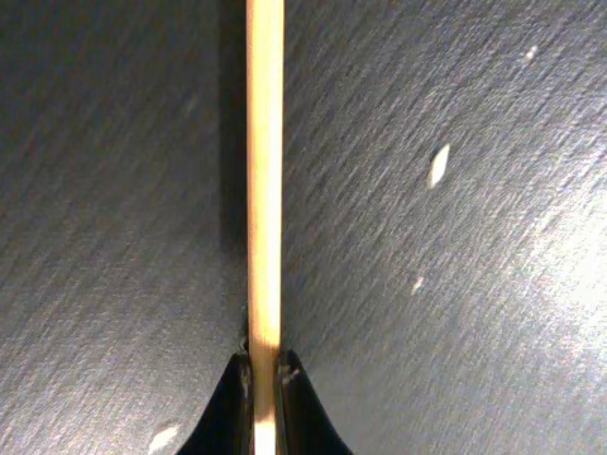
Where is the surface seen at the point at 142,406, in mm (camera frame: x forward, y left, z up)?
(98, 40, -44)

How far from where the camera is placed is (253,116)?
0.080m

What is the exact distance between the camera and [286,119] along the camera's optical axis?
0.084 meters

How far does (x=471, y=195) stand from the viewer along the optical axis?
0.093 meters

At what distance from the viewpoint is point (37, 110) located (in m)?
0.079

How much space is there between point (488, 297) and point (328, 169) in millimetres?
49

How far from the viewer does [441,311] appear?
0.327 feet

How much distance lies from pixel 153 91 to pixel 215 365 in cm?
6.3

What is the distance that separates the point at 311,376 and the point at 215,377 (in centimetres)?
2.3

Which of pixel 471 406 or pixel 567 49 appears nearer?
pixel 567 49

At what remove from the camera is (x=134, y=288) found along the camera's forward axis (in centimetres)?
9.0

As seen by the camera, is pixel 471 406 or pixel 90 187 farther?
pixel 471 406

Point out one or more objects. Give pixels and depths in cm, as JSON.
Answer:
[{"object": "round black tray", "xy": [53, 190], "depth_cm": 8.3}]

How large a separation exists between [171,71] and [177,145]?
0.015 meters

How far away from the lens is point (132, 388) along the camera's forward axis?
0.096 metres

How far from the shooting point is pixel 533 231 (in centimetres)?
9.6

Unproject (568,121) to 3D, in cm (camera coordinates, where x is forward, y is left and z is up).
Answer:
(9.1, -5.5, 2.2)

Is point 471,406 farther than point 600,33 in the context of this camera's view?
Yes
